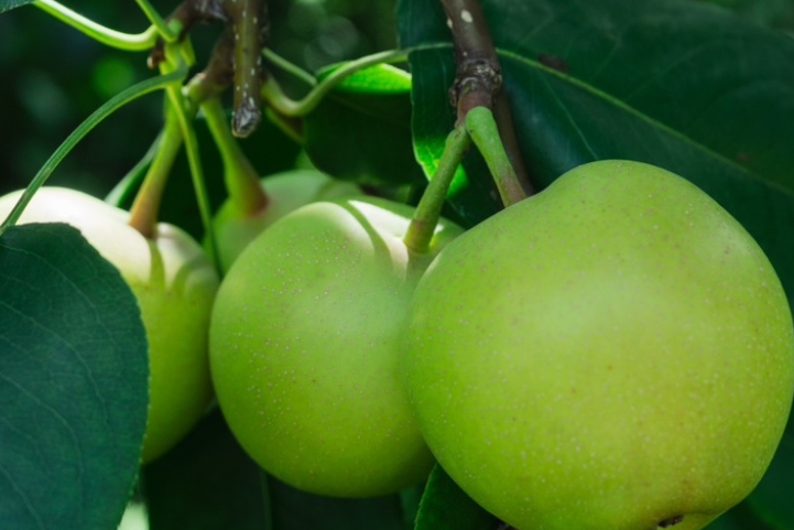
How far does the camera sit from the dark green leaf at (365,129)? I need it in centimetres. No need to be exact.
39 centimetres
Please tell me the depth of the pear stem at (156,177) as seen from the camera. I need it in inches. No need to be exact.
15 inches
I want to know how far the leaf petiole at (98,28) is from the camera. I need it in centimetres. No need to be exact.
38 centimetres
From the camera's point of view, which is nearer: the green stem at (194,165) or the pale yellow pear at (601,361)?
The pale yellow pear
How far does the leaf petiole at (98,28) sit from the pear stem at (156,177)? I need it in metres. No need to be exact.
0.03 metres
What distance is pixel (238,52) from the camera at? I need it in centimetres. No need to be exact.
37 centimetres
